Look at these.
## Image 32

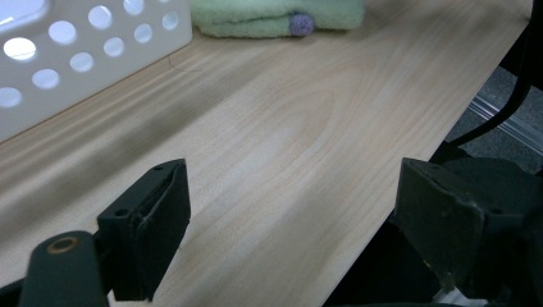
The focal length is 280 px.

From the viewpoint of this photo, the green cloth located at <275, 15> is 16 cm away.
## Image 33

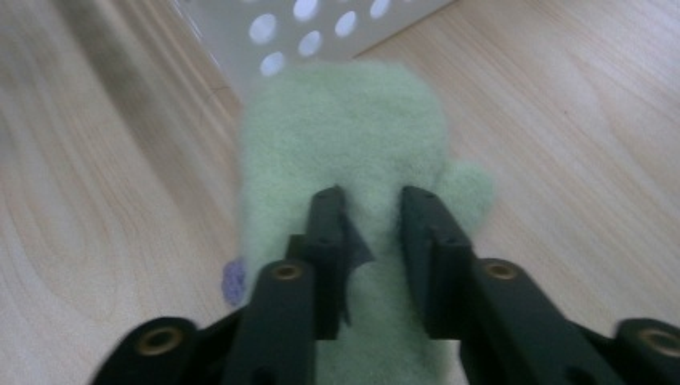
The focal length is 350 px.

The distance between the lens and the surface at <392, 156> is 10 cm.
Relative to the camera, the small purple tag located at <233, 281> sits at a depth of 11 cm.
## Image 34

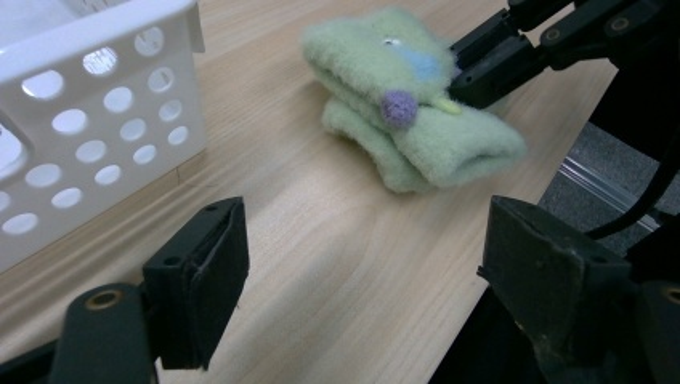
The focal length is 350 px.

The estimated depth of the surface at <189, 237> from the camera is 8 cm.
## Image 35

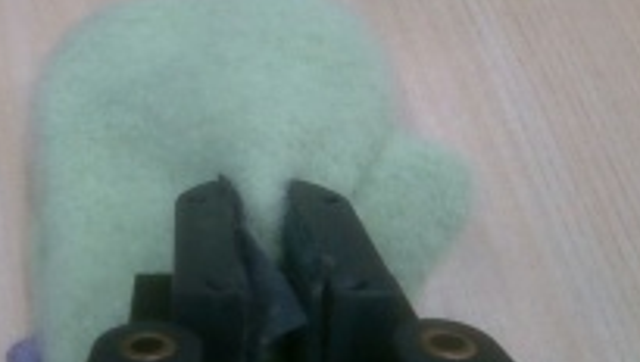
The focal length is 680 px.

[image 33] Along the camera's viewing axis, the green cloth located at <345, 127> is 10 cm out.
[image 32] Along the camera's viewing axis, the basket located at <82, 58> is 12 cm out.
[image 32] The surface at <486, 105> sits 123 cm from the camera.
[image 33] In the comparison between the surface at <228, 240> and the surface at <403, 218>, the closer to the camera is the surface at <403, 218>.
